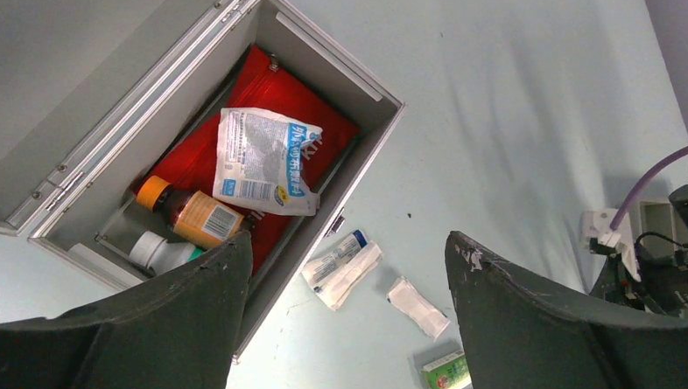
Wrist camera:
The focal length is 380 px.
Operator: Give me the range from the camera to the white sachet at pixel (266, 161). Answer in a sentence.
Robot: From the lens, the white sachet at pixel (266, 161) is about 34.4 centimeters away.
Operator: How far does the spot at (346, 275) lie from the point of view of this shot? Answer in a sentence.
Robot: In this image, the depth of the spot at (346, 275) is roughly 40.8 centimeters.
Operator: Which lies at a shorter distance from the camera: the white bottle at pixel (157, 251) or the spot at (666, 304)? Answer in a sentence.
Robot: Measured from the camera, the closer of the white bottle at pixel (157, 251) and the spot at (666, 304) is the white bottle at pixel (157, 251).
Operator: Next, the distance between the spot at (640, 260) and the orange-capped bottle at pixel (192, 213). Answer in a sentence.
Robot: The real-world distance between the spot at (640, 260) and the orange-capped bottle at pixel (192, 213) is approximately 47.5 centimeters.
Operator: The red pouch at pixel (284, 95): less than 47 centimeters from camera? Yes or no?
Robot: Yes
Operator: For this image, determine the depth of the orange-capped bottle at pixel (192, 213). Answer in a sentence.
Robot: From where the picture was taken, the orange-capped bottle at pixel (192, 213) is about 32.7 centimeters away.
